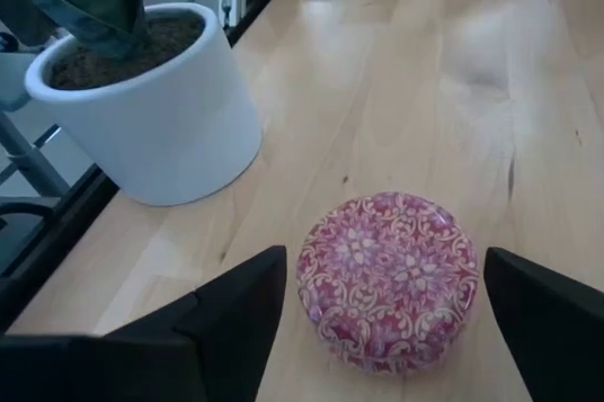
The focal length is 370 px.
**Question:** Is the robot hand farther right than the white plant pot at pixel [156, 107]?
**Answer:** Yes

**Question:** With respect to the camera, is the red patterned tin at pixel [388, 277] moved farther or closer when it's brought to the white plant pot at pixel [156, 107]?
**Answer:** farther

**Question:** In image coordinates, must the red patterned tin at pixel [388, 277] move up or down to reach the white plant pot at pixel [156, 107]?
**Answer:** up

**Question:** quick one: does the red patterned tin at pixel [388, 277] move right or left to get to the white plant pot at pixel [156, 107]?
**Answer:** left

